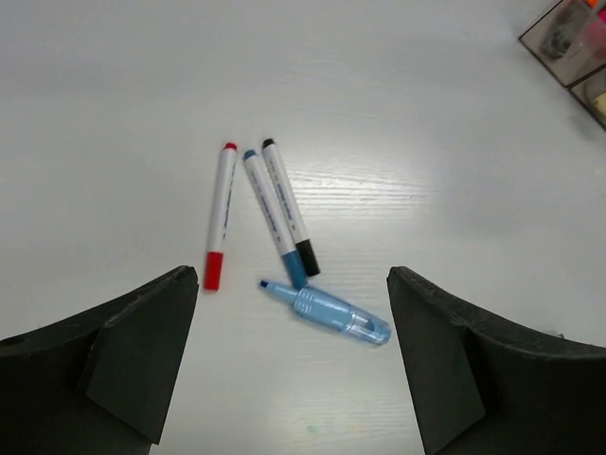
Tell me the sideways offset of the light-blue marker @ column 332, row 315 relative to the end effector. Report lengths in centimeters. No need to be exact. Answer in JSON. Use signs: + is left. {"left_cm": -3}
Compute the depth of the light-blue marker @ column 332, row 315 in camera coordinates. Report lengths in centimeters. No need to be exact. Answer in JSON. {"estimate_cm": 30}
